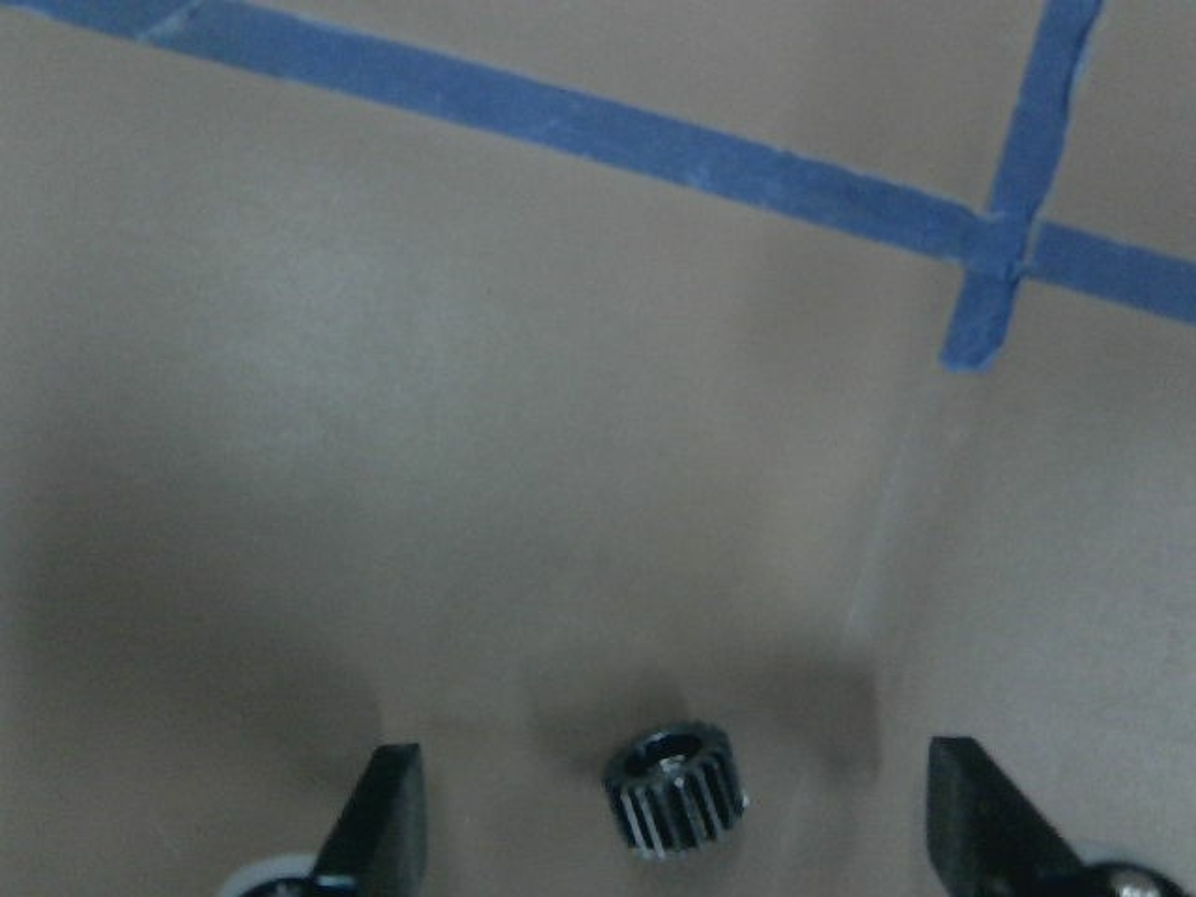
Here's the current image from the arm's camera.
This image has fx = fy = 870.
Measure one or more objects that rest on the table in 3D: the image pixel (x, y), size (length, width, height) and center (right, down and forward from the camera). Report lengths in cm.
black metal gear: [673, 789]; [2.1, 1.5, 1.6]; [1.3, 5.6, 14.5] cm

